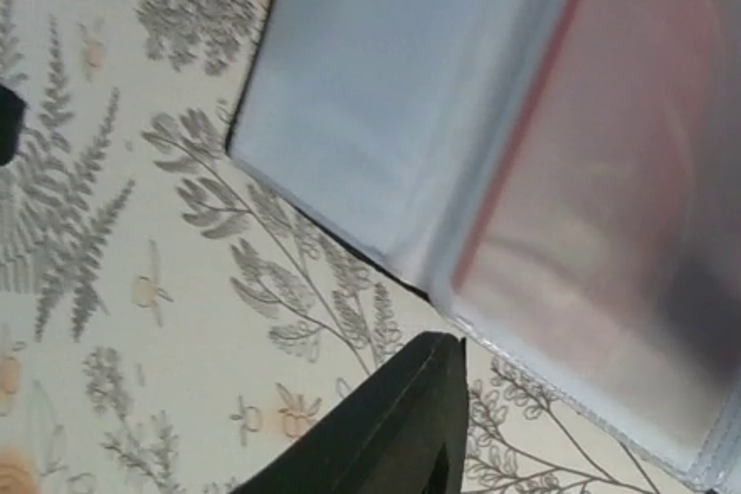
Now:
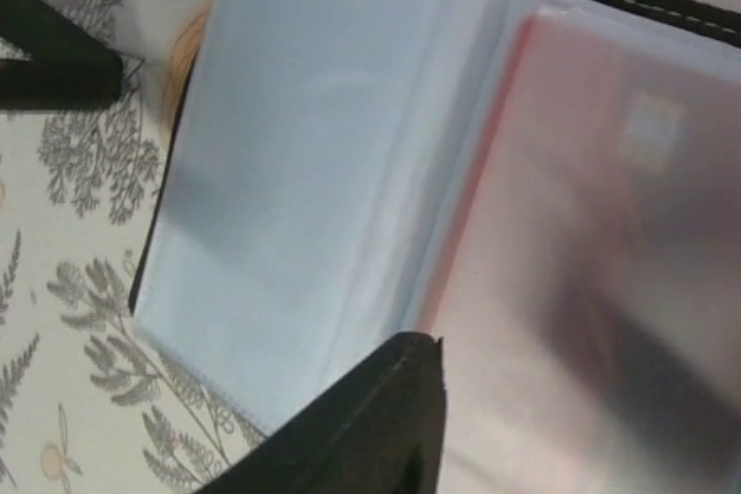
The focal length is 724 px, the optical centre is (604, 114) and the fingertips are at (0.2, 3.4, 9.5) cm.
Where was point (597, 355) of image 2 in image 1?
[678, 155]
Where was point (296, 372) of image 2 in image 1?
[386, 195]
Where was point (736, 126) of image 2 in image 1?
out of view
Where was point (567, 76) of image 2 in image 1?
out of view
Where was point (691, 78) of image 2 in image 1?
out of view
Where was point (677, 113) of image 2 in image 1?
out of view
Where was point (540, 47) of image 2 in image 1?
out of view
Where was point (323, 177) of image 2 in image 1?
[422, 14]
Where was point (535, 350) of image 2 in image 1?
[620, 155]
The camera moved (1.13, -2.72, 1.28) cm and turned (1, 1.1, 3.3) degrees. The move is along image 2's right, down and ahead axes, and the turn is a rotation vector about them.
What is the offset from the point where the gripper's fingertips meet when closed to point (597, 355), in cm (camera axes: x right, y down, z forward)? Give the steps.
Match in image 1: (678, 155)
Lens distortion: small
With the camera's turn undone = (678, 155) rotated by (-1, -1.1, -3.3) degrees = (667, 164)
Parallax in y = 164 - 355 = -191 px
Pixels from centre = 164 - 114 = 50 px
Depth = (focal length · move down - pixels from centre · move ahead) / parallax = (724 · (-2.72) - 50 · 1.28) / (-191) = (-1969.28 - 64) / (-191) = -2033.28 / (-191) = 10.6 cm
Right of the camera = (x - centre x) · depth / focal length = (597 - 604) · 10.6 / 724 = -0.1 cm
Down from the camera = (y - centre y) · depth / focal length = (355 - 114) · 10.6 / 724 = 3.5 cm
Offset = (right, down, depth) - fingertips = (-0.1, 3.5, 10.6) - (0.2, 3.4, 9.5) = (-0.3, 0.1, 1.1) cm
Is that point where the fingertips would close? maybe
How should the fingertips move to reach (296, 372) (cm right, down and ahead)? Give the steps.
Match in image 1: (386, 195)
Lens distortion: small
With the camera's turn undone = (386, 195) rotated by (-1, -1.1, -3.3) degrees = (376, 221)
Parallax in y = 221 - 372 = -151 px
Pixels from centre = 221 - 114 = 107 px
Depth = (focal length · move down - pixels from centre · move ahead) / parallax = (724 · (-2.72) - 107 · 1.28) / (-151) = (-1969.28 - 136.96) / (-151) = -2106.24 / (-151) = 13.9 cm
Right of the camera = (x - centre x) · depth / focal length = (296 - 604) · 13.9 / 724 = -5.9 cm
Down from the camera = (y - centre y) · depth / focal length = (372 - 114) · 13.9 / 724 = 5.0 cm
Offset = (right, down, depth) - fingertips = (-5.9, 5.0, 13.9) - (0.2, 3.4, 9.5) = (-6.1, 1.6, 4.4) cm
Is that point where the fingertips would close? no
